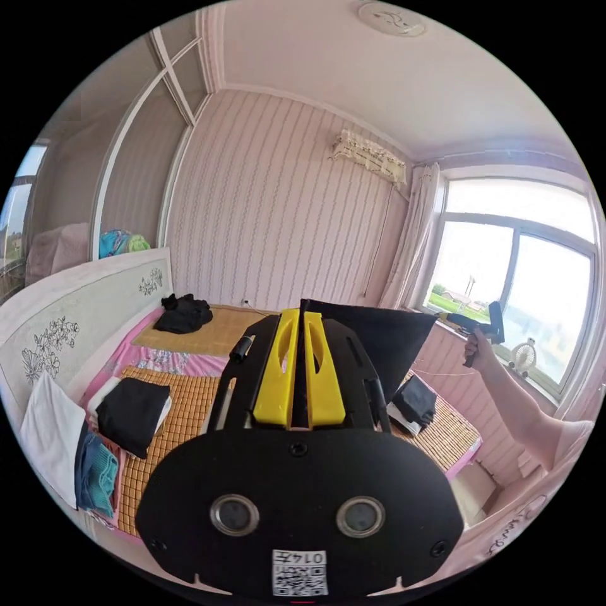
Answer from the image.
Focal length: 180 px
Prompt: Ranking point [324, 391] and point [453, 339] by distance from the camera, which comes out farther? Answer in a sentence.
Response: Given point [324, 391] and point [453, 339], the farther one from the lens is point [453, 339].

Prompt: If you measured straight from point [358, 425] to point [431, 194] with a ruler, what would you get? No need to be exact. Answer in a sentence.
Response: A string stretched from point [358, 425] to point [431, 194] would measure 2.8 m.

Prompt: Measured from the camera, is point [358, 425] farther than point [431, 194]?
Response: No

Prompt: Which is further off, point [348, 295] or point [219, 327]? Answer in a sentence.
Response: Seen from the camera, of point [348, 295] and point [219, 327] the further one is point [348, 295].

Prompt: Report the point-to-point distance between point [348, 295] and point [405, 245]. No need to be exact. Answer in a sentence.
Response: In the real scene, point [348, 295] and point [405, 245] are separated by 1.0 m, point to point.

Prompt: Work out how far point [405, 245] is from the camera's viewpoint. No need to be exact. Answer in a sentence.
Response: Looking through the camera, point [405, 245] is about 2.0 m away.

